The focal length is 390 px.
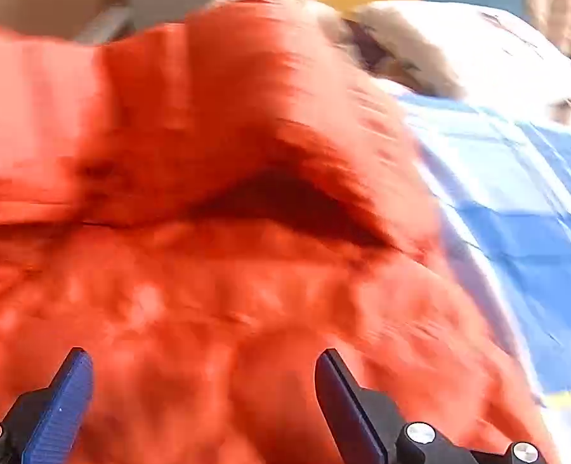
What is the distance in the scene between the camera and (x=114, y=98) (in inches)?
9.06

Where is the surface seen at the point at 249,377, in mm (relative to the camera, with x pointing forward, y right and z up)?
(140, -13, -55)

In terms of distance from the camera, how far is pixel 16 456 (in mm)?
53

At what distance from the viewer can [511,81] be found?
24.54 inches

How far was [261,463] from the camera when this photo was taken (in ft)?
0.393

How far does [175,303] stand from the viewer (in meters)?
0.170

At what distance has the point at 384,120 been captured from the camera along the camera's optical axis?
0.244 m

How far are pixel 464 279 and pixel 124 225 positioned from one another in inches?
7.97

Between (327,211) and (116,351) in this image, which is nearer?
(116,351)

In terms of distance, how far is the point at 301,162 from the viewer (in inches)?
7.68

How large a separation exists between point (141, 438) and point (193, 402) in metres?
0.024

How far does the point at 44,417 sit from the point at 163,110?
0.628 feet

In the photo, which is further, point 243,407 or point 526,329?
point 526,329

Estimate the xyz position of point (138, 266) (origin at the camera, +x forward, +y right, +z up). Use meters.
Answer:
(0.186, -0.073, -0.017)

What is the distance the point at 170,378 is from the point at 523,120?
1.589 feet

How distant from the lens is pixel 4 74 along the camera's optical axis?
0.164 m

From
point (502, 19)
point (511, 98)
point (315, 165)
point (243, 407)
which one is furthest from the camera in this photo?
point (502, 19)

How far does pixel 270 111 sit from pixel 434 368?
0.139m

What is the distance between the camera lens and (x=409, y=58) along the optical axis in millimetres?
655

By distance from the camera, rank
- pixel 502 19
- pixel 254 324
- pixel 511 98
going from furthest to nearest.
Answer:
pixel 502 19 → pixel 511 98 → pixel 254 324

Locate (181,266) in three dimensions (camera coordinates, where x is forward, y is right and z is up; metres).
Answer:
(0.189, -0.051, -0.017)

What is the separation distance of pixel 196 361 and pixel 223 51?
0.591 ft
